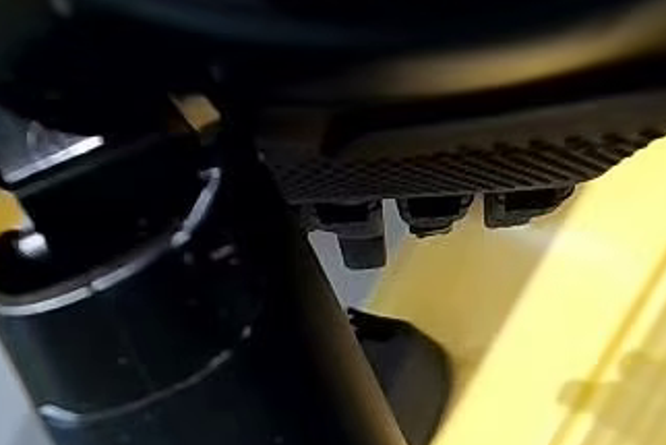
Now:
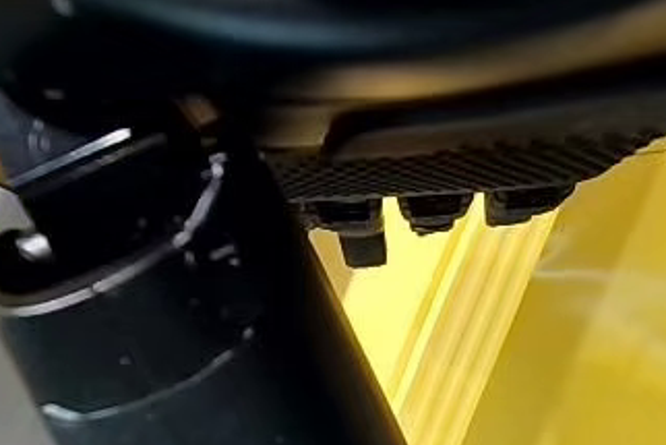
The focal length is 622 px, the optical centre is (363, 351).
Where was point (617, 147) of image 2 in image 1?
on the gripper
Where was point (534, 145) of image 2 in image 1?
on the gripper
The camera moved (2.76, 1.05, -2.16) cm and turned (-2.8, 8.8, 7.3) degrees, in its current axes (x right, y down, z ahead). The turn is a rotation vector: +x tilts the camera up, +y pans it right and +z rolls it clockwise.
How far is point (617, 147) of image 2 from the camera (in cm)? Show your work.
In image 1: it moves with the camera, so can't triangulate
Depth ≈ 7.1 cm
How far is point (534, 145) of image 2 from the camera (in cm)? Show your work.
In image 1: it moves with the camera, so can't triangulate
Depth ≈ 6.8 cm
